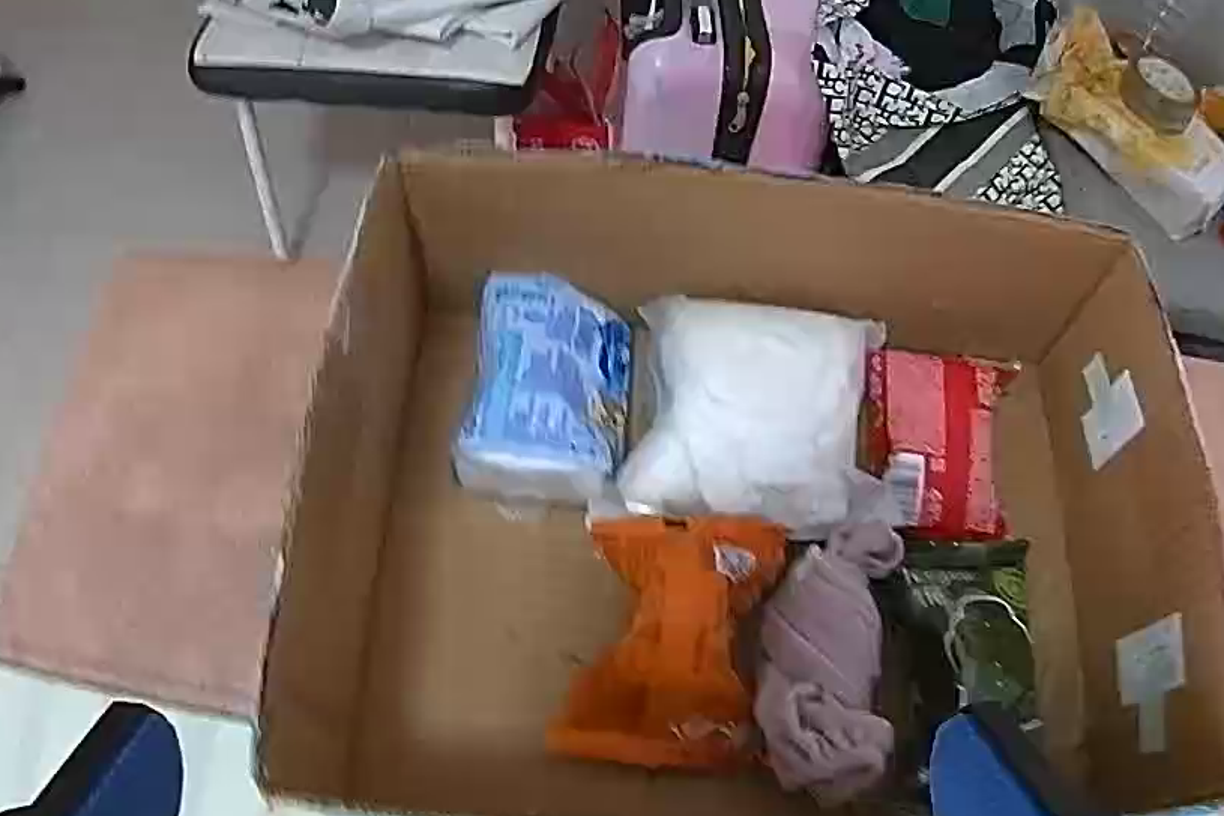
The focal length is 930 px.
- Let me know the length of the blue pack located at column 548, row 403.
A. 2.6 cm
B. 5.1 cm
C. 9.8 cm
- C
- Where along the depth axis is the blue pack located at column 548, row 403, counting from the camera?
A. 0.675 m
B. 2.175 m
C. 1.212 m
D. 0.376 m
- D
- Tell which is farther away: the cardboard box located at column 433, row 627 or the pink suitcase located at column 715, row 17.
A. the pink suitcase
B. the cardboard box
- A
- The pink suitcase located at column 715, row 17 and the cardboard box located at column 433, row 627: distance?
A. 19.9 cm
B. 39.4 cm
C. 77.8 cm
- C
